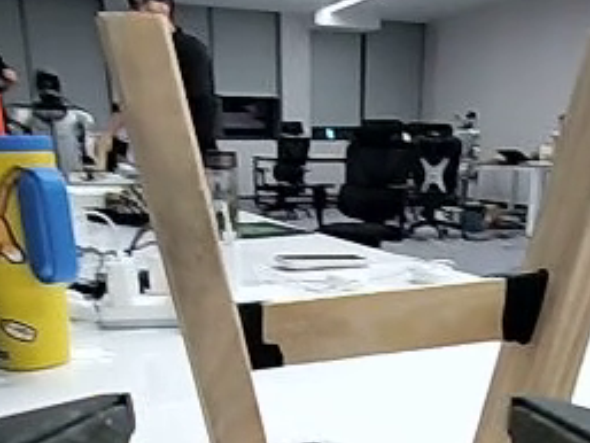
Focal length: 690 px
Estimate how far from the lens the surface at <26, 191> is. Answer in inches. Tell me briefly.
About 23.9 inches.

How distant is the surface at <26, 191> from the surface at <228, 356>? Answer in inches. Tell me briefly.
approx 17.1 inches

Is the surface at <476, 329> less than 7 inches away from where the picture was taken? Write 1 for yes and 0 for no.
0

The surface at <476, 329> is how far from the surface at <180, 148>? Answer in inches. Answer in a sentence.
They're about 5.1 inches apart.

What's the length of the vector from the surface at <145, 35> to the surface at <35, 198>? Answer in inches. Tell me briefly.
roughly 16.5 inches

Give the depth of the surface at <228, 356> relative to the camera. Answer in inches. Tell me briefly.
Somewhere near 9.0 inches.

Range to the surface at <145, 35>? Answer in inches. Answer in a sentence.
It's 8.8 inches away.

